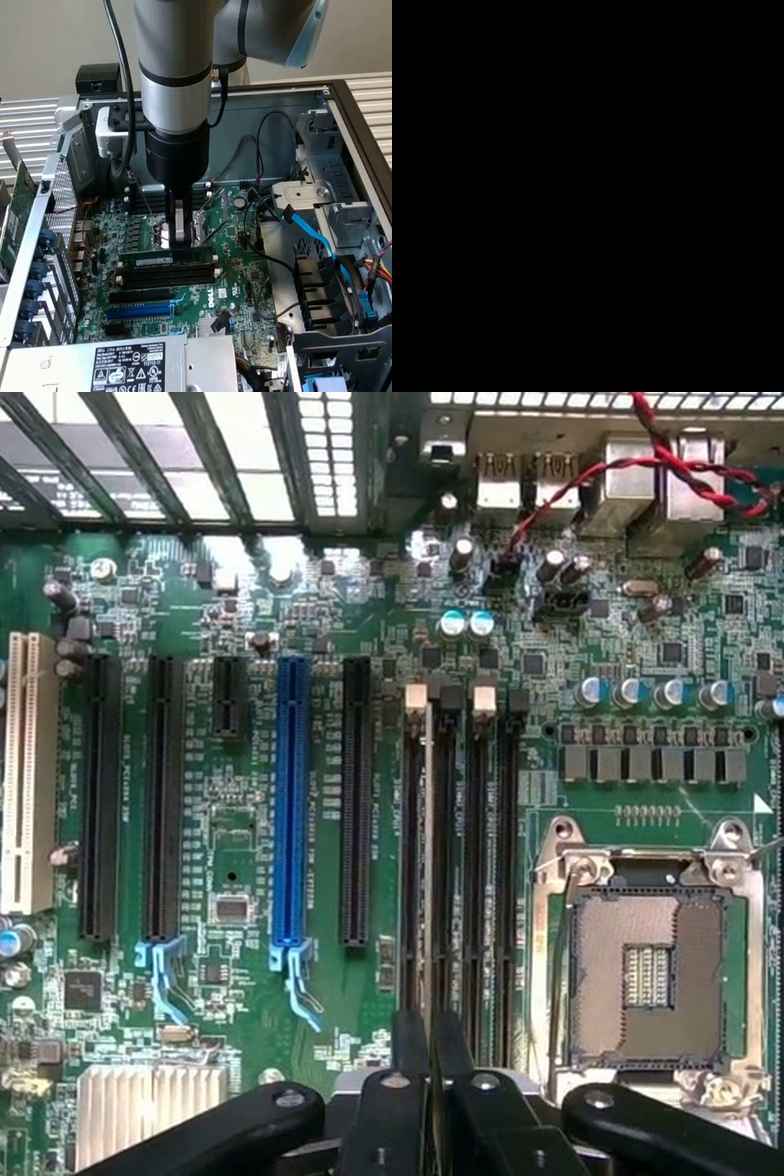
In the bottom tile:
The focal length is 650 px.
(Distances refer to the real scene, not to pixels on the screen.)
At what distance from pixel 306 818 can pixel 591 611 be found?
0.12m

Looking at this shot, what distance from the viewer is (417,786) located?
0.21 meters

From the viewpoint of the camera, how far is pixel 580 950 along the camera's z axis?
209mm

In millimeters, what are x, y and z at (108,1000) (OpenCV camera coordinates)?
(-92, 70, 205)

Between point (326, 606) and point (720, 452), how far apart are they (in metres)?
0.12

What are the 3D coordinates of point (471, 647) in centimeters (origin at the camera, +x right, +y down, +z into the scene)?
(2.6, -4.5, 21.4)

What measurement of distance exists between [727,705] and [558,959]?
0.10m

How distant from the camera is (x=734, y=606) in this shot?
0.22m

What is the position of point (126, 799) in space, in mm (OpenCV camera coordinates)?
(-87, 5, 207)

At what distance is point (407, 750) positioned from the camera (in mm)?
210

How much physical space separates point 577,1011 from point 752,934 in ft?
0.21

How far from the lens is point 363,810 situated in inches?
8.12

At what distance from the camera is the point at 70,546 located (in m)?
0.21

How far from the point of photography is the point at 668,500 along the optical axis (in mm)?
187

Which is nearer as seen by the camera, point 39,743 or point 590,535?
point 39,743

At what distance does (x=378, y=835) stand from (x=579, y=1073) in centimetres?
10.1

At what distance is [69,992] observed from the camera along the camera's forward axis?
7.99 inches

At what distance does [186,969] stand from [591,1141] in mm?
150

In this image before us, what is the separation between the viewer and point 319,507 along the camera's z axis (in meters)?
0.19
